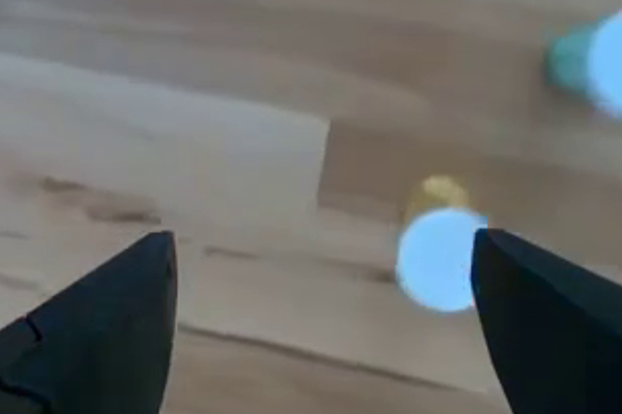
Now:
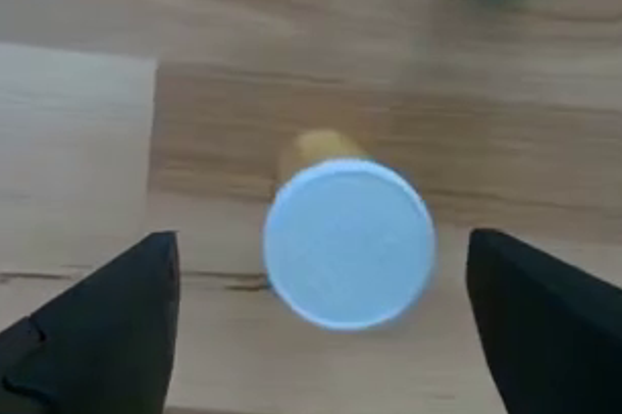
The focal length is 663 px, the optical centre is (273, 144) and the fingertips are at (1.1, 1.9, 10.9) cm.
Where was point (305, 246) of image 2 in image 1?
[425, 257]
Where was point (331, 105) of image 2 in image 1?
[451, 161]
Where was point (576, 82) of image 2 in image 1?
out of view
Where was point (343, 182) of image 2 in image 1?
[461, 217]
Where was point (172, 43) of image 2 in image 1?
[343, 109]
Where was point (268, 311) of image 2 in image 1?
[393, 297]
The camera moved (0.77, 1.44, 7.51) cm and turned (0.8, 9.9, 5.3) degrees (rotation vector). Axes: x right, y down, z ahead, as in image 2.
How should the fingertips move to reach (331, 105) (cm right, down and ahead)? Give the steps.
Match in image 1: (451, 161)
Lens distortion: small
With the camera's turn undone = (451, 161) rotated by (-0.8, -9.9, -5.3) degrees = (334, 159)
Parallax in y = 159 - 105 = 54 px
Pixels from centre = 159 - 144 = 15 px
Depth = (focal length × move down - pixels from centre × move ahead) / parallax = (663 × 1.44 - 15 × 7.51) / 54 = (954.72 - 112.65) / 54 = 842.07 / 54 = 15.6 cm
Right of the camera = (x - centre x) × depth / focal length = (331 - 273) × 15.6 / 663 = 1.4 cm
Down from the camera = (y - centre y) × depth / focal length = (105 - 144) × 15.6 / 663 = -0.9 cm
From the fingertips = (right, down, depth) - fingertips = (1.4, -0.9, 15.6) - (1.1, 1.9, 10.9) = (0.3, -2.8, 4.7) cm
Between the fingers? no
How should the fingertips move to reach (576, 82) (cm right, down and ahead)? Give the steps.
Match in image 1: out of view, so can't triangulate
Estimated depth ≈ 16.0 cm
Right of the camera = (x - centre x) × depth / focal length = (576 - 273) × 16.0 / 663 = 7.3 cm
Down from the camera = (y - centre y) × depth / focal length = (82 - 144) × 16.0 / 663 = -1.5 cm
From the fingertips = (right, down, depth) - fingertips = (7.3, -1.5, 16.0) - (1.1, 1.9, 10.9) = (6.2, -3.4, 5.1) cm
Between the fingers? no
